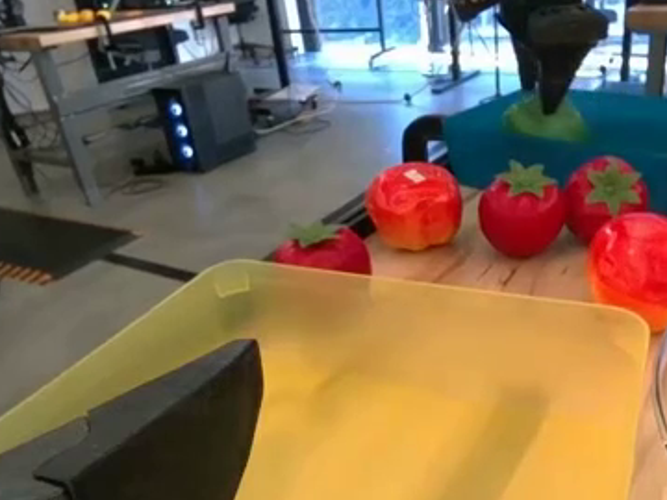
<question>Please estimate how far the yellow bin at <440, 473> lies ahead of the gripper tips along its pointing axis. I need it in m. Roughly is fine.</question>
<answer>0.15 meters</answer>
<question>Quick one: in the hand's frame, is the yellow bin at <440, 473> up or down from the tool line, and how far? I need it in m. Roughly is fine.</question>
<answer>down 0.14 meters</answer>
